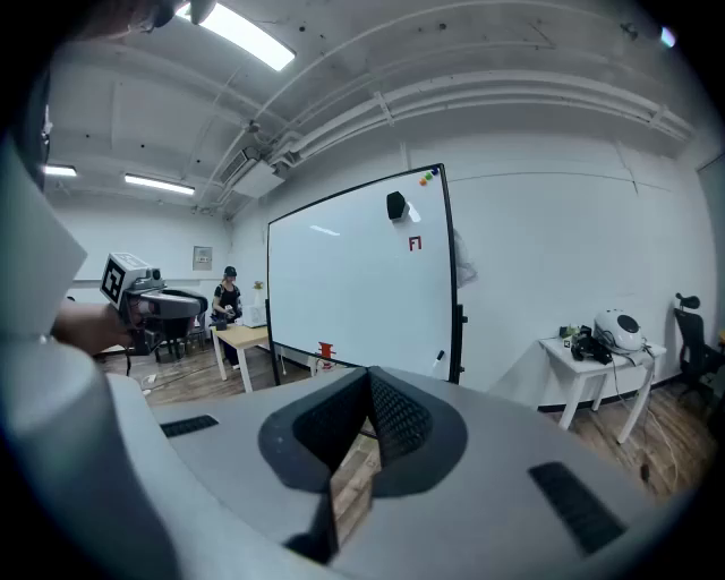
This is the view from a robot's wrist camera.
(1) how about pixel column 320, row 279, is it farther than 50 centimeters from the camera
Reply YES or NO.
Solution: YES
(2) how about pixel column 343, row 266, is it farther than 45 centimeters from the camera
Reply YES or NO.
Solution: YES
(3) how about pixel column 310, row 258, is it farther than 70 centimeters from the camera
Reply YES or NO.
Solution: YES
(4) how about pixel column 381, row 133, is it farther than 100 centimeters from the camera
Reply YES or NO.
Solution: YES
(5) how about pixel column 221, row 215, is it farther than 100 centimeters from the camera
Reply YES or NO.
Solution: YES
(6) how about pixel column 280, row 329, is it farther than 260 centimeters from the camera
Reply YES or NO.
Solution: NO
